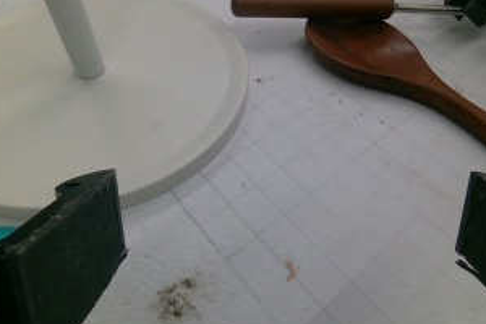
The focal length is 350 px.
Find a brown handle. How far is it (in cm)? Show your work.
Pixel: (253, 4)
Edges: (232, 3), (394, 9)
Apparent size = √((394 - 232)² + (9 - 3)²) = 162 px
Real size ≈ 12.5 cm
Distance from the camera = focal length · real size / apparent size = 350 · 12.5 / 162 = 27.0 cm
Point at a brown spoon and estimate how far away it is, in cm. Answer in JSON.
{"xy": [365, 49], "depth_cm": 26.2}
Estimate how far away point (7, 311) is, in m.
0.056
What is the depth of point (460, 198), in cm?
20.1
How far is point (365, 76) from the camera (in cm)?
24.3
